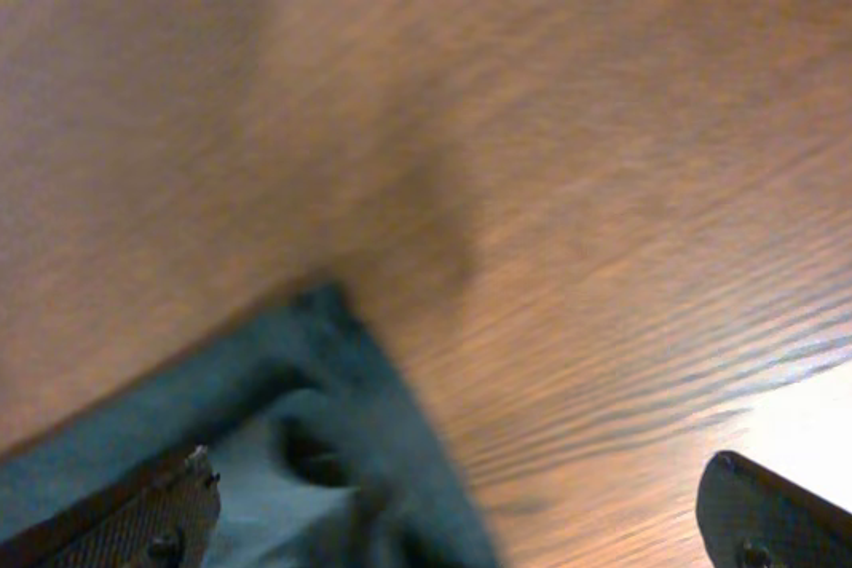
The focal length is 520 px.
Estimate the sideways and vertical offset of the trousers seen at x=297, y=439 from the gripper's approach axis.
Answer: 6.5 cm to the left, 7.2 cm down
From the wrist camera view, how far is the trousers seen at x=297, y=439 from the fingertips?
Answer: roughly 13.4 cm
